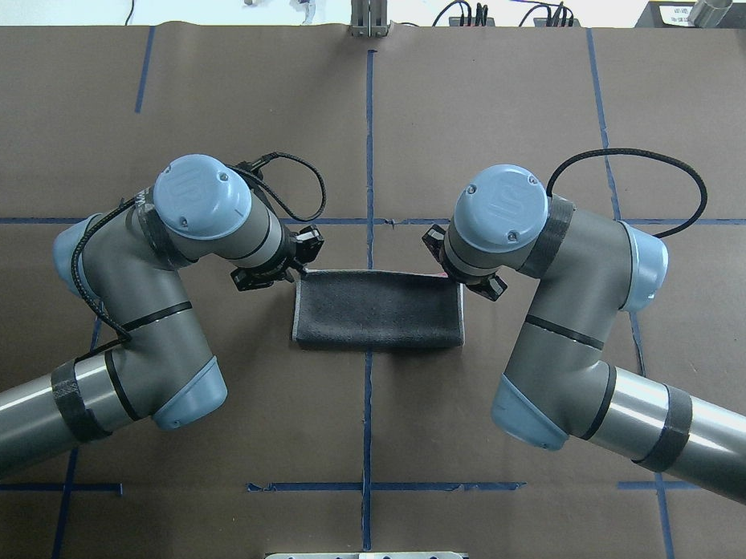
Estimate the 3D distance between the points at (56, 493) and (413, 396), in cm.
49.6
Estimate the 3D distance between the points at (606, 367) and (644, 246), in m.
0.114
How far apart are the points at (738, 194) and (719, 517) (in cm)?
51.0
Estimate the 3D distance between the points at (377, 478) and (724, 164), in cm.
76.4
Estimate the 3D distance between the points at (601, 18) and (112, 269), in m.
1.128
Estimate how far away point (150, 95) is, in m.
0.975
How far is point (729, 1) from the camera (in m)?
1.076
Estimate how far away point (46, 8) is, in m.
1.198
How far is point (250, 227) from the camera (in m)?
0.552
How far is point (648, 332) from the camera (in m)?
0.832
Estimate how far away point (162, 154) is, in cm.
93.7
